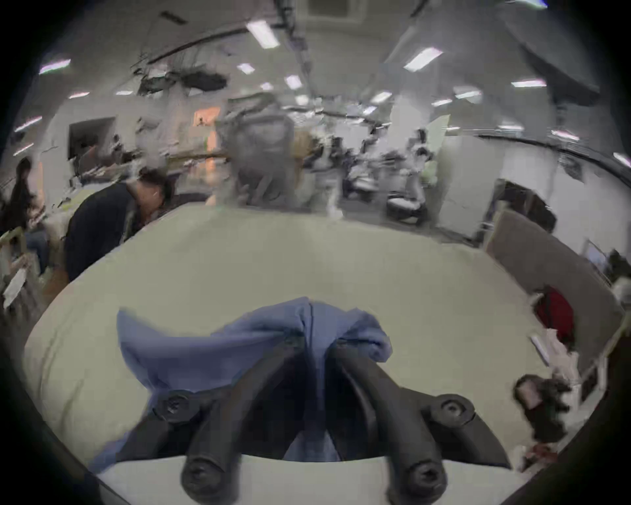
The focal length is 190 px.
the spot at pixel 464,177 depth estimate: 228.2 centimeters
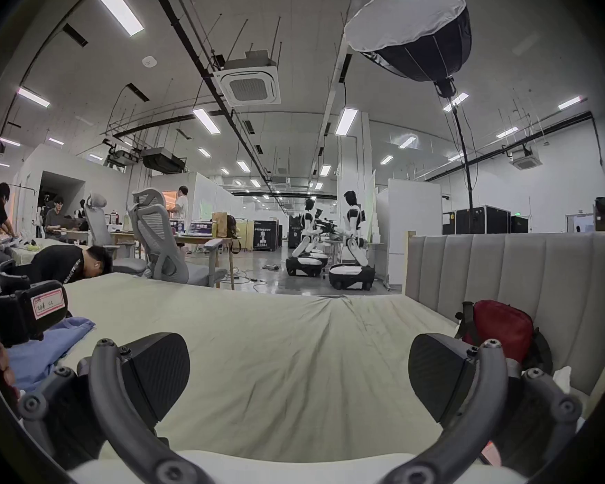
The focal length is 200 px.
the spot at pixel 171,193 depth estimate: 638.6 centimeters
